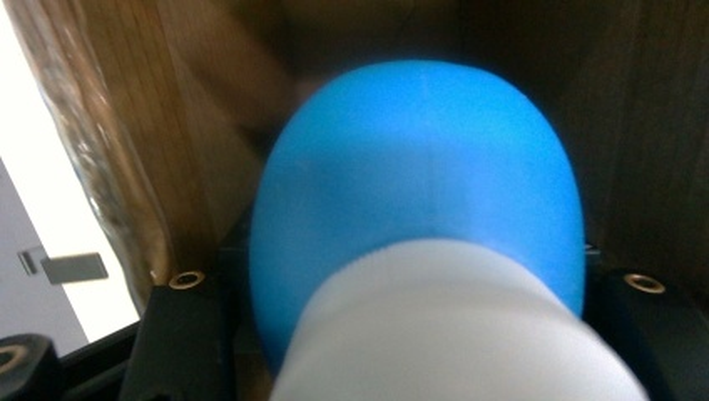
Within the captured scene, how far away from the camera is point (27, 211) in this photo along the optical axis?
0.827 feet

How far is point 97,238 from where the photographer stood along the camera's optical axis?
0.256 metres

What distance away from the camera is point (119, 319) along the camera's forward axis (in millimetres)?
278

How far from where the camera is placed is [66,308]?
29.6 cm

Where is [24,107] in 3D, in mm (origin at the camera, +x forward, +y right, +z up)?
(228, -209, 59)

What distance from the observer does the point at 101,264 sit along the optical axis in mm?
263

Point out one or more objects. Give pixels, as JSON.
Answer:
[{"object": "blue ball", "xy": [418, 192]}]

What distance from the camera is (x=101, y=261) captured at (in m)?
0.262

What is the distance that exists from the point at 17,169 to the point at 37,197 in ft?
0.071

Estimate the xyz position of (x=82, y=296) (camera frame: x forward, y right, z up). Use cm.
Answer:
(27.3, -20.7, -7.3)

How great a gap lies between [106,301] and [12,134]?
130 millimetres

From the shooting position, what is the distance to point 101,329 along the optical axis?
28.3cm

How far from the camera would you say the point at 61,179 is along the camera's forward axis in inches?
9.56
